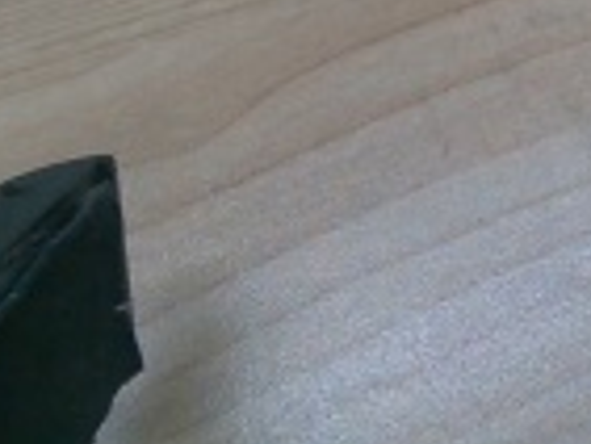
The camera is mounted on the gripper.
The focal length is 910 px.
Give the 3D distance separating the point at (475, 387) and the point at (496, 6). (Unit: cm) 5.4 cm.
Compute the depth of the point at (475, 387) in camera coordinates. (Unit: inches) 4.3 in.
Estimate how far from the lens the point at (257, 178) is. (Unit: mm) 123 mm.
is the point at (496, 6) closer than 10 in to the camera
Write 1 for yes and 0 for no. 1
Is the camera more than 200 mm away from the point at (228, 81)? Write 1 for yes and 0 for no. 0
